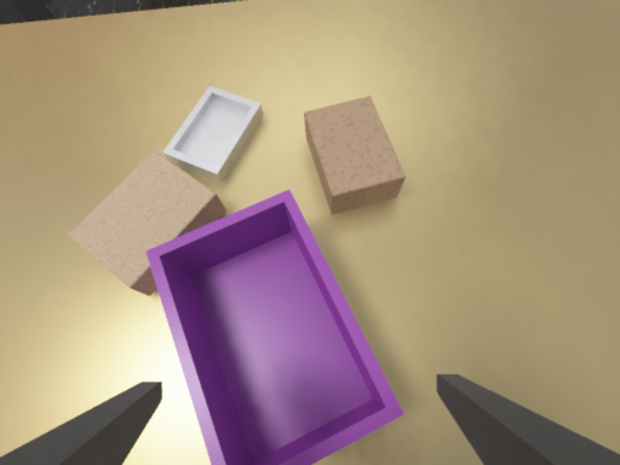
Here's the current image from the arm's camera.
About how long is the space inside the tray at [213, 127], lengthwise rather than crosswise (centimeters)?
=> 6.6 centimeters
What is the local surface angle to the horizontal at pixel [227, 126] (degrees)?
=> 0 degrees
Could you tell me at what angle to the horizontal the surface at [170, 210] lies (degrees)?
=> 0 degrees
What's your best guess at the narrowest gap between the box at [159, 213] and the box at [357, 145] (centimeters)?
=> 8.1 centimeters
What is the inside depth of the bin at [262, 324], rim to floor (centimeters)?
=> 5.2 centimeters
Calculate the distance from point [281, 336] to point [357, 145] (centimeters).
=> 15.0 centimeters
